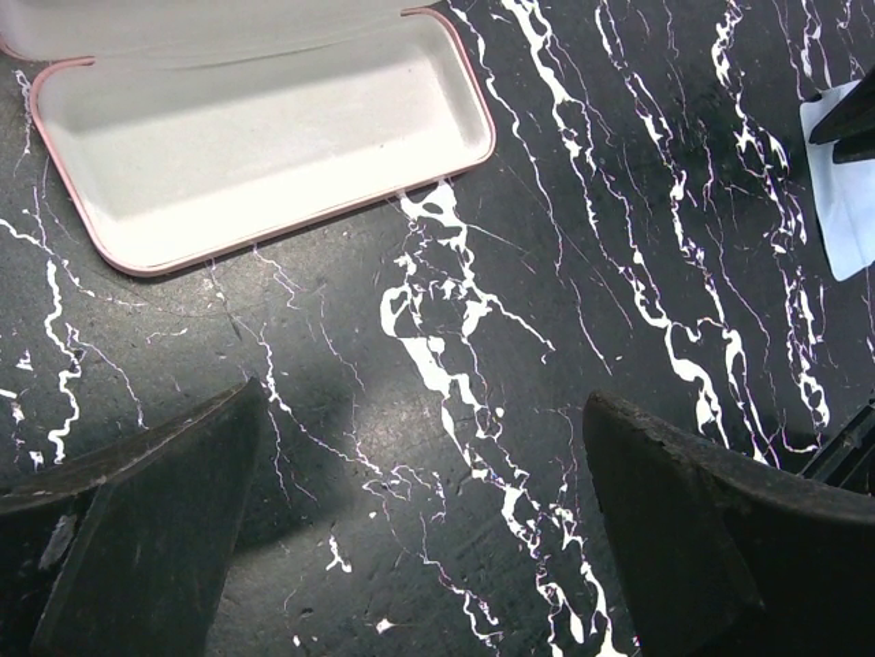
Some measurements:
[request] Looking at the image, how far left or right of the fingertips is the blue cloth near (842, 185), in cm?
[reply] The side offset from the fingertips to the blue cloth near (842, 185) works out to 31.4cm to the right.
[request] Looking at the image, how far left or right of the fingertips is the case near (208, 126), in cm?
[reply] The side offset from the fingertips to the case near (208, 126) works out to 7.8cm to the left.
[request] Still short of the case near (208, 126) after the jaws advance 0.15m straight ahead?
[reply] Nope
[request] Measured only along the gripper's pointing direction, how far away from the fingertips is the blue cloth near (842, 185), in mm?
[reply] The along-axis distance from the fingertips to the blue cloth near (842, 185) works out to 263mm.
